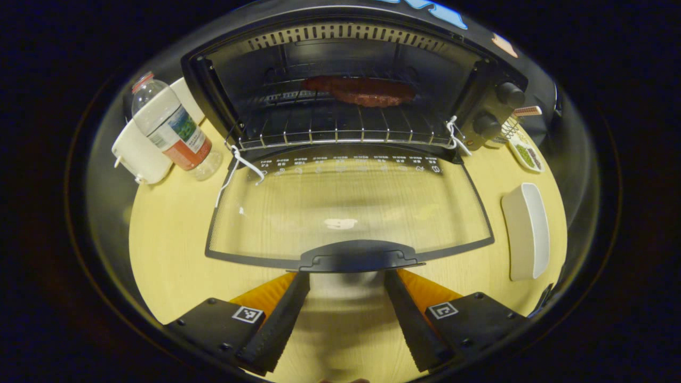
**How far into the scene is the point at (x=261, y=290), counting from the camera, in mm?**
Around 90 millimetres

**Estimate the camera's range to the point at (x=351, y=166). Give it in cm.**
Around 19.5 centimetres

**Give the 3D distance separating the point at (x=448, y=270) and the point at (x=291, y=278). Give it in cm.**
Around 15.4 centimetres

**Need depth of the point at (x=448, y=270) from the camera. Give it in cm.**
Around 13.4 centimetres

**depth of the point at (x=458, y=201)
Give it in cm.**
Around 17.3 centimetres

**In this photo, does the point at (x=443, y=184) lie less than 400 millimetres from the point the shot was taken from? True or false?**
True

